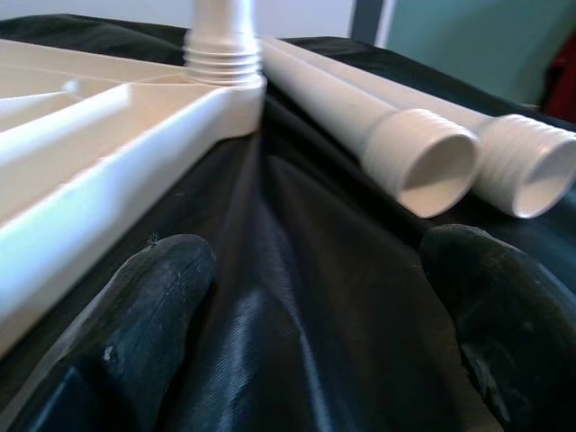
Is point (350, 225) set back farther from the camera than point (31, 301)? (yes/no)

Yes

In this image, which is closer: point (572, 247) or point (371, 373)? Answer in a sentence.

That would be point (371, 373).

Tell me the distance from the camera to point (19, 270). No need to be exact. Tell me briefly.

Looks like 9 centimetres.

From the camera, how far is point (345, 112)? No need to be exact. Tell me briefly.

Maybe 18 centimetres.

Say the depth of point (226, 156). No need to be exact. Tell me briefly.

Roughly 18 centimetres.

